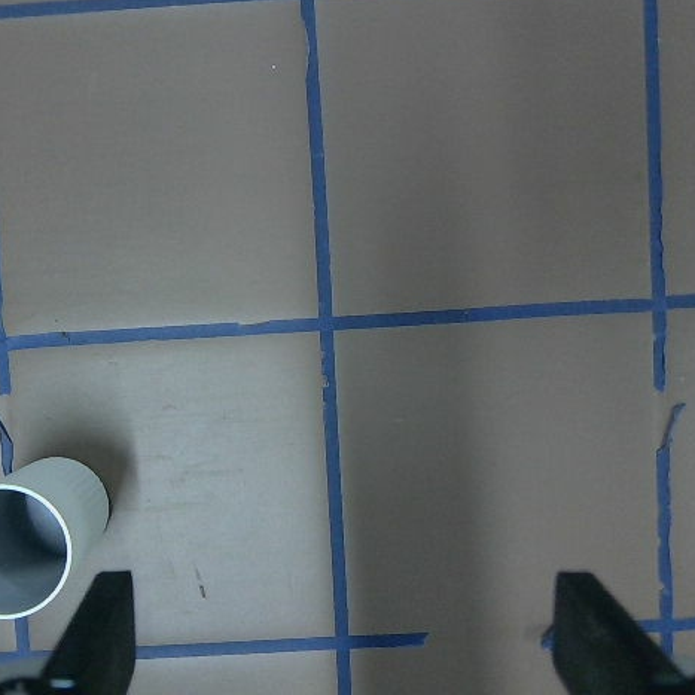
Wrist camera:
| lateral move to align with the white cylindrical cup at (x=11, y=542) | 8.2 in to the left. |
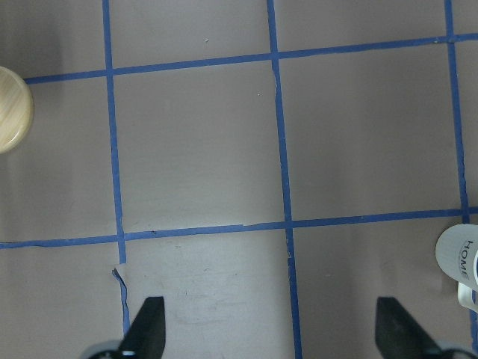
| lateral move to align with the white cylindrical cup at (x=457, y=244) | 9.8 in to the right. |
